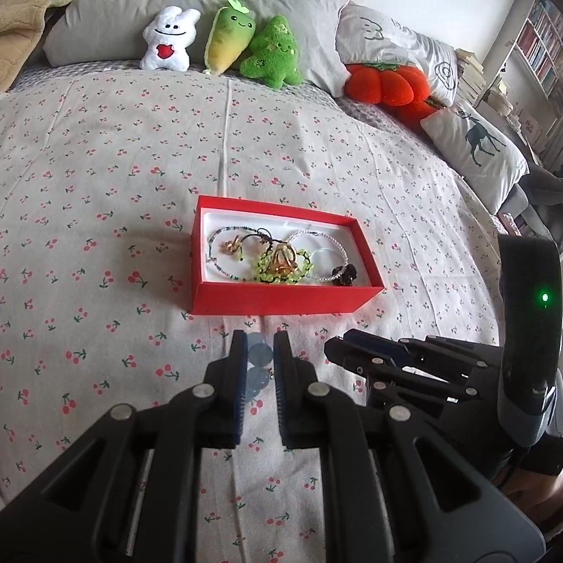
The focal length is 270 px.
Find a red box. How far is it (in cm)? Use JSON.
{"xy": [213, 298], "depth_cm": 20.5}
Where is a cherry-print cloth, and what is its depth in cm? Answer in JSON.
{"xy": [59, 218], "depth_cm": 22.5}
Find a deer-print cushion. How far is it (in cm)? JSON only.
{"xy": [449, 131], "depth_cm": 61.3}
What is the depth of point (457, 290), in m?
0.367
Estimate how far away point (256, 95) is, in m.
0.410
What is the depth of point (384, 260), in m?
0.345
